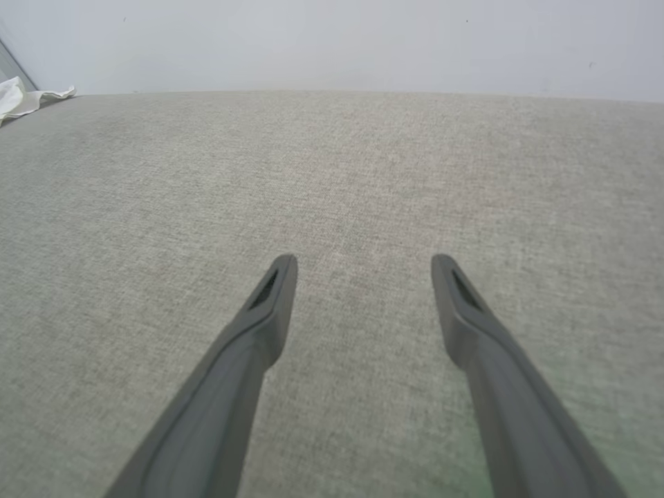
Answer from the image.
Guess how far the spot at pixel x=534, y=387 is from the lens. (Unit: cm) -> 6.1 cm
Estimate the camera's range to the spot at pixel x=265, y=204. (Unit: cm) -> 16.6 cm
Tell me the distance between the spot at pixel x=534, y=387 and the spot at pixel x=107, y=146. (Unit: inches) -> 11.4 in
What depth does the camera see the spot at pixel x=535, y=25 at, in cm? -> 31.2 cm
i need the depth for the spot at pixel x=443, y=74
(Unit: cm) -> 37.8 cm
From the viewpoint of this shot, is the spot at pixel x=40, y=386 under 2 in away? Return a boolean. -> False
